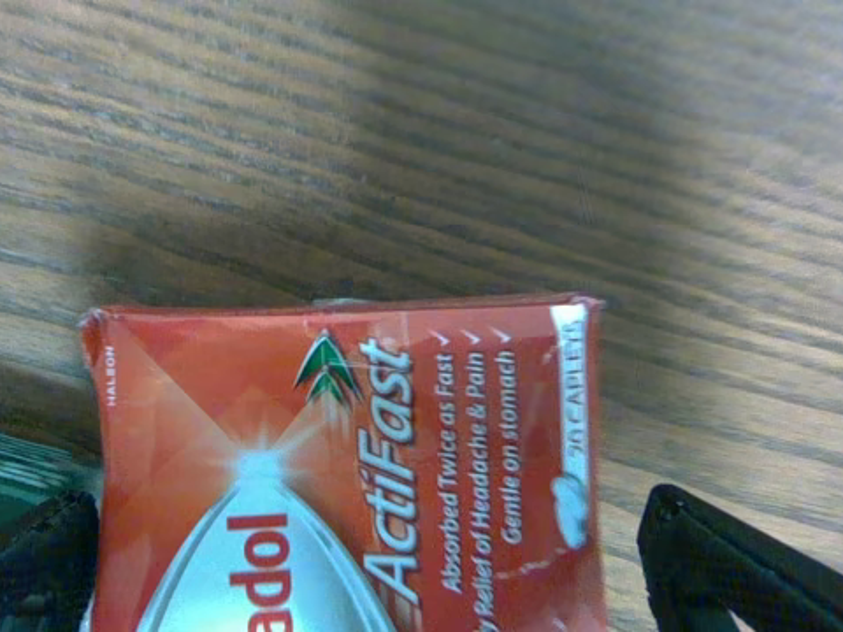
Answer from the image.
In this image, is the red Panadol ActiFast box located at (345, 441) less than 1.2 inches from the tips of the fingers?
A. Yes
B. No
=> A
